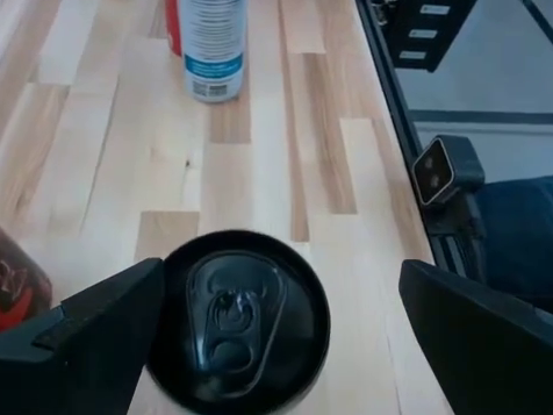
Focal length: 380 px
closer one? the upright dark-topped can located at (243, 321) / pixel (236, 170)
the upright dark-topped can located at (243, 321)

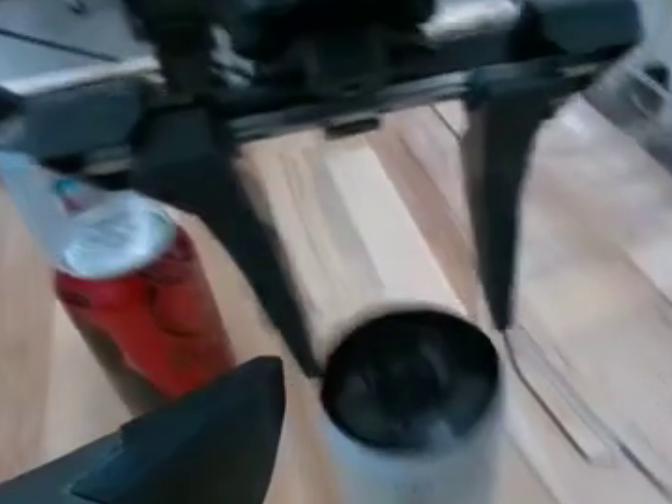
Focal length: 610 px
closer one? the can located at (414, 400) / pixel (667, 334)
the can located at (414, 400)

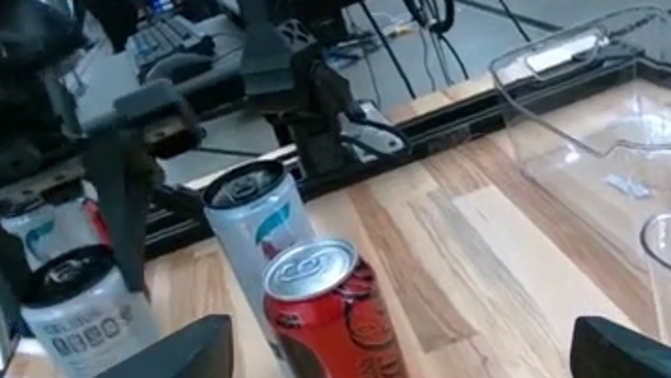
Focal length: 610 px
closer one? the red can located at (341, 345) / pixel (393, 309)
the red can located at (341, 345)

